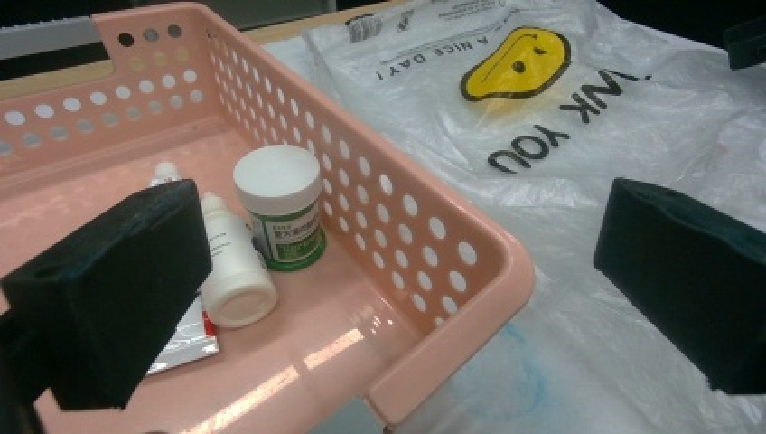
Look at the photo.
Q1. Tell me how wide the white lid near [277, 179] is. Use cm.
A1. 3.9 cm.

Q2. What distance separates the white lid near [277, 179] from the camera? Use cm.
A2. 18.1 cm.

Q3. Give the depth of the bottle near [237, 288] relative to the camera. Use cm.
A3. 16.9 cm.

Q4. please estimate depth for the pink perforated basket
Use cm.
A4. 17.0 cm.

